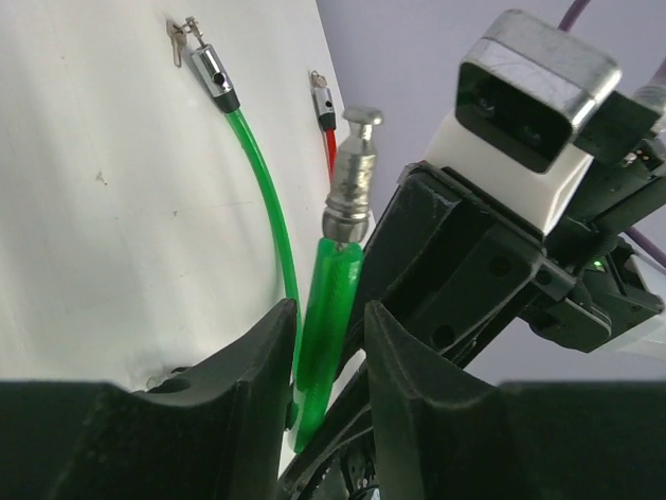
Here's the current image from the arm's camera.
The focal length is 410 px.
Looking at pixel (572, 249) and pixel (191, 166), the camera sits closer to pixel (572, 249).
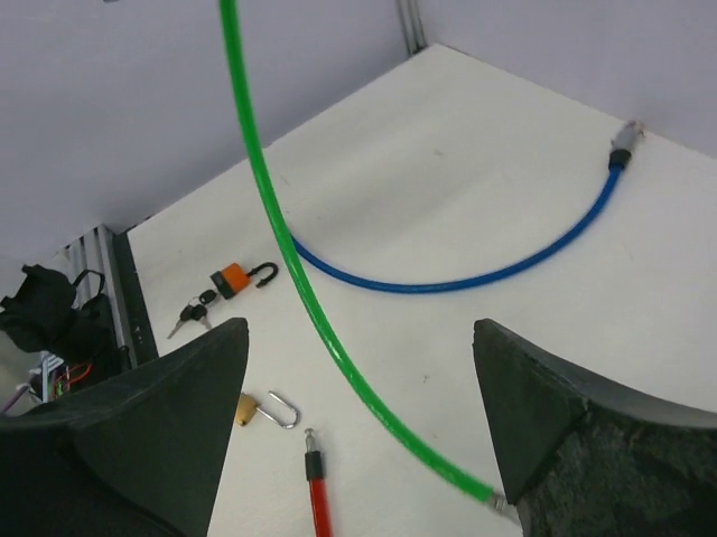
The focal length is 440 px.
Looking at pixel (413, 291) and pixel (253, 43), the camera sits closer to pixel (413, 291).
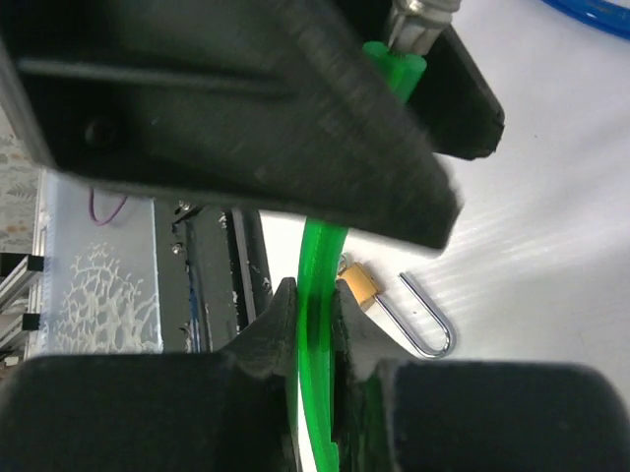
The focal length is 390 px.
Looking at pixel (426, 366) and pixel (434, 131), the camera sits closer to pixel (426, 366).
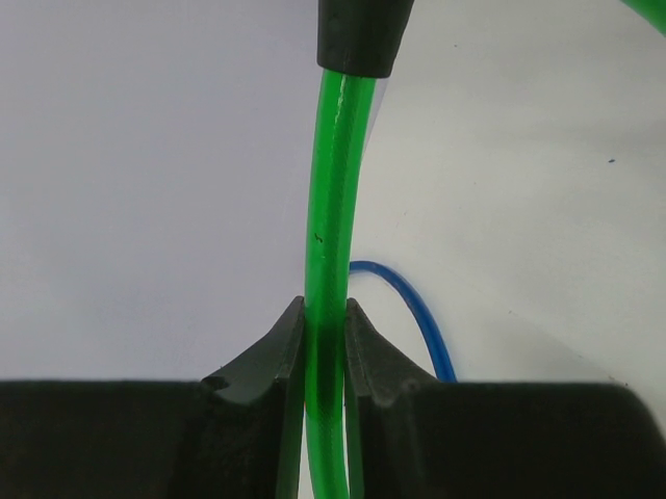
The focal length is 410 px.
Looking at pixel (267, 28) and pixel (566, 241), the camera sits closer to pixel (566, 241).
